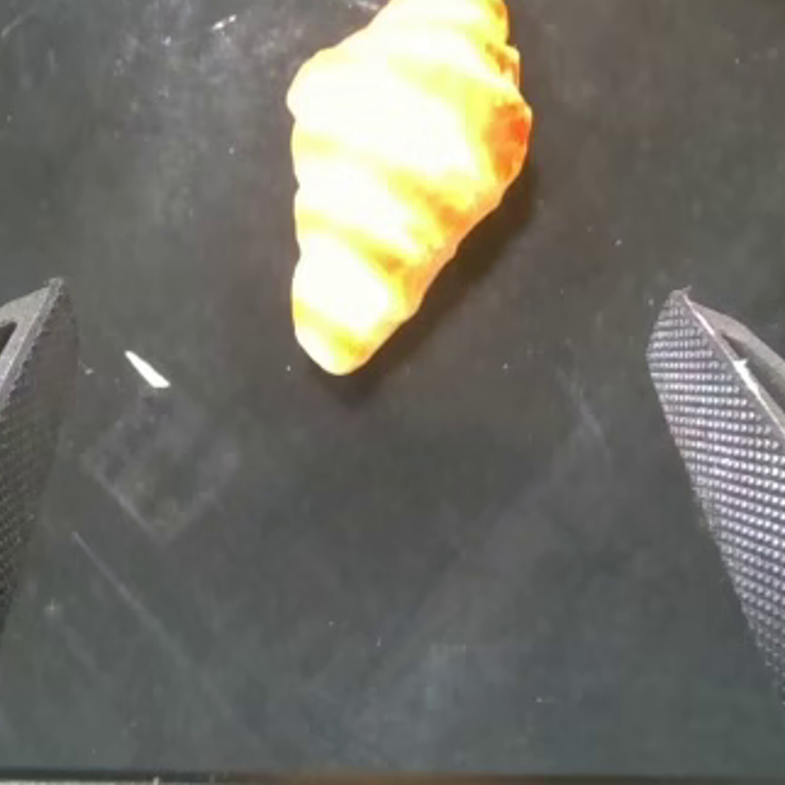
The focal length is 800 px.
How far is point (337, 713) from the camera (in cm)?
25.9
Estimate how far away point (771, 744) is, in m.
0.22
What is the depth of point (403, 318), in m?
0.27
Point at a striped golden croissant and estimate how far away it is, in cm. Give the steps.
Location: (410, 110)
Endpoints: (295, 169), (519, 164)
Apparent size = sqrt((519 - 295)^2 + (169 - 164)^2) = 224 px
True size ≈ 7.5 cm
Depth = focal length * true size / apparent size = 800 * 7.5 / 224 = 26.8 cm
